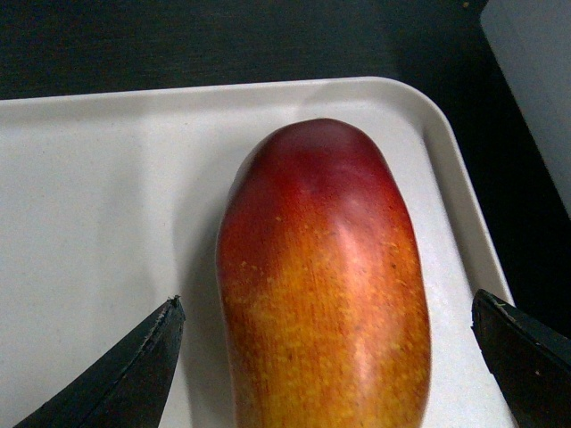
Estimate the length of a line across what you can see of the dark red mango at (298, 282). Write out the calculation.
True span ≈ 5.3 cm
Edges: (221, 292), (419, 267)
Span in pixels = √((419 − 221)² + (292 − 267)²) = 200 px
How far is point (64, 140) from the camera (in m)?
0.157
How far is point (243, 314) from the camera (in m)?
0.090
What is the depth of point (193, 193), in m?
0.151
